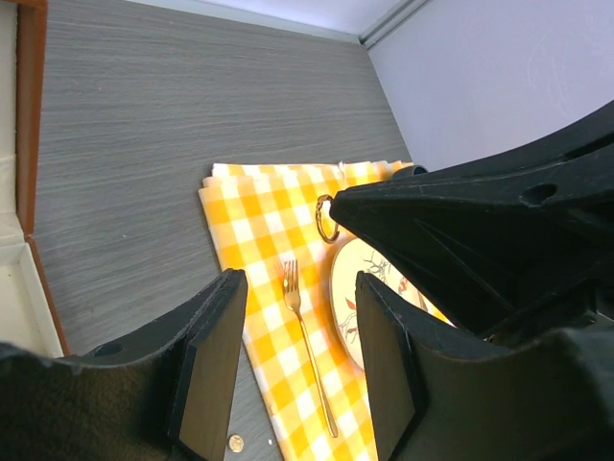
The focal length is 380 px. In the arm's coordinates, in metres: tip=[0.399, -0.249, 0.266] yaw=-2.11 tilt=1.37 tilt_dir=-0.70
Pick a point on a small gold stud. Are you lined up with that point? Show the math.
Small gold stud: at (235, 443)
Spot straight below the gripper: (120, 348)
Gap right in the image ≈ 0.121 m
Gap up in the image ≈ -0.077 m
Image right, in the arm's axes = (cos(yaw), sin(yaw)) = (cos(-2.11), sin(-2.11)) = (-0.513, -0.858)
Image up, in the arm's axes = (-sin(yaw), cos(yaw)) = (0.858, -0.513)
Move = gap right × image right + gap up × image up = 0.121 × (-0.513, -0.858) + (-0.077) × (0.858, -0.513) = (-0.128, -0.064) m
New position = tip + move = (0.399, -0.249) + (-0.128, -0.064) = (0.271, -0.313) m
Distance to move = √((-0.128)² + (-0.064)²) = 0.143 m
Lined up (within 0.02 m)? 0.143 ≥ 0.02, so no
